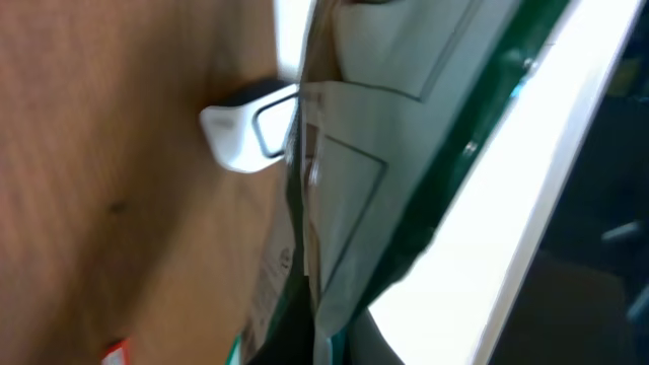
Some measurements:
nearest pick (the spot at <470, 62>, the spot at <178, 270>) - The spot at <470, 62>
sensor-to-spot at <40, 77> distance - 25.4 cm
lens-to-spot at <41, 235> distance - 28.6 cm
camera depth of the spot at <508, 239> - 39.0 cm
